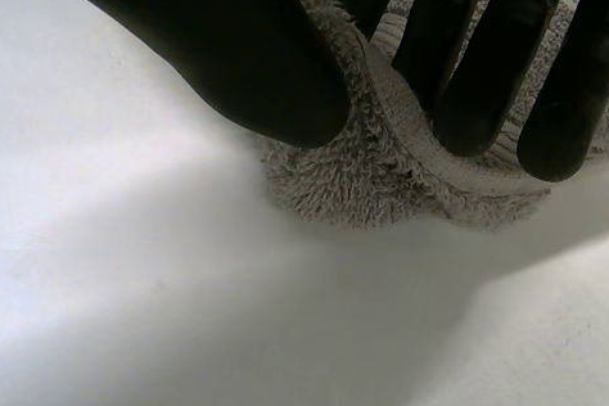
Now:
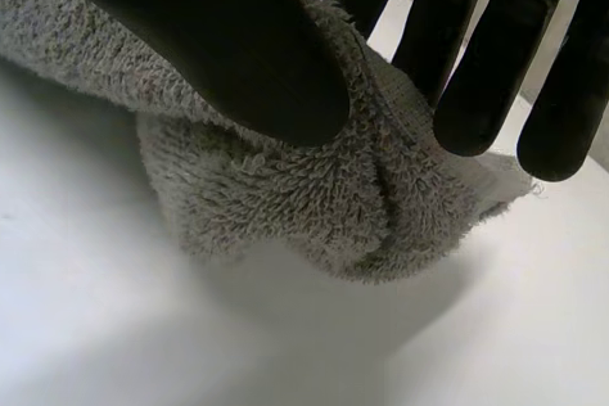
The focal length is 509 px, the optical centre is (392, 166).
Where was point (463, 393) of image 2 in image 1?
out of view
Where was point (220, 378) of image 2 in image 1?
[488, 261]
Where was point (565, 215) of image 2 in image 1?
out of view
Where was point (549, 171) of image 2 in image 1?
on the gripper
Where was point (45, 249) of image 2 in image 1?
hidden
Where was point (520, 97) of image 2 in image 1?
out of view
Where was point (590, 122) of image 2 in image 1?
on the gripper
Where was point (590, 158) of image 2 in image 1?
out of view
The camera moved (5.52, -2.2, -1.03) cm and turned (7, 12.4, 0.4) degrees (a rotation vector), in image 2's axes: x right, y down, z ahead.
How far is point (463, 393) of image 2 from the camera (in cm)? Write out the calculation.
In image 1: out of view, so can't triangulate
Estimated depth ~ 22.8 cm
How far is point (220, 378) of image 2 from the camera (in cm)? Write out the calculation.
In image 1: (488, 261)
Lens distortion: small
Corrected for the turn = (488, 261) rotated by (-7, -12.4, -0.4) degrees = (379, 325)
Parallax in x = 379 - 220 = 159 px
Pixels from centre = 379 - 392 = -13 px
Depth = (focal length * move right - pixels from centre * move ahead) / parallax = (509 * 5.52 - (-13) * (-1.03)) / 159 = (2809.68 - 13.39) / 159 = 2796.29 / 159 = 17.6 cm
